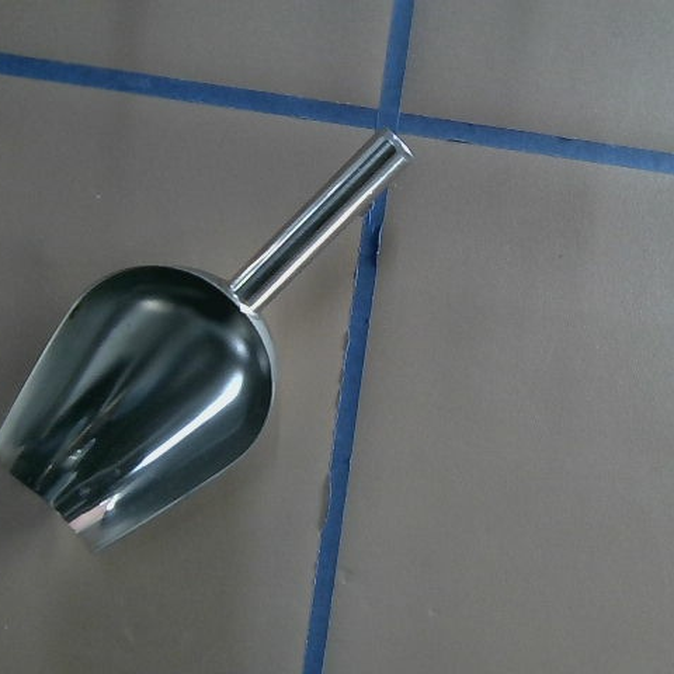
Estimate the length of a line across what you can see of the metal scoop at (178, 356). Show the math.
Physical size: about 23.1 cm
Edges: (48, 501), (381, 132)
Apparent size = sqrt((381 - 48)^2 + (501 - 132)^2) = 497 px
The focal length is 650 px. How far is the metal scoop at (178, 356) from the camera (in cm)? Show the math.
Distance from the camera = focal length * physical size / apparent size = 650 * 23.1 / 497 = 30.2 cm
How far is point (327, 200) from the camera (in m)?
0.269
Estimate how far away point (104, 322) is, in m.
0.286
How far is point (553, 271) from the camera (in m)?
0.325
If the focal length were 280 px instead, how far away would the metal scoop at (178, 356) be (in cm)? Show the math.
Distance from the camera = focal length * physical size / apparent size = 280 * 23.1 / 497 = 13.0 cm
